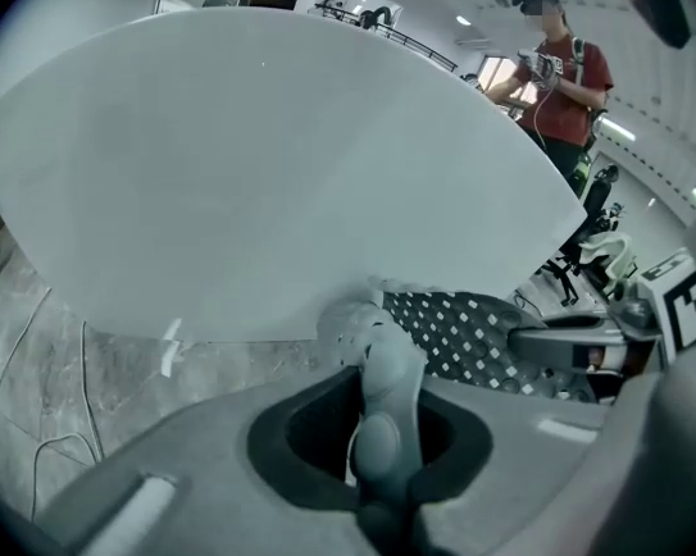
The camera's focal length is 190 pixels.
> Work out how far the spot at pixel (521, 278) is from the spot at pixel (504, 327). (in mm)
~549 millimeters.
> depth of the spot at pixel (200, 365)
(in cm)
~37 centimeters.
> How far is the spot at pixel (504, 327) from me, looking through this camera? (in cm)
~16 centimeters.
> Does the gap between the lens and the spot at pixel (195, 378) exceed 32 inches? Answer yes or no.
No.
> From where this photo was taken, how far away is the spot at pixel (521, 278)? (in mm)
~511 millimeters.
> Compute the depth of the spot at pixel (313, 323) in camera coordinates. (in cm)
~43 centimeters.
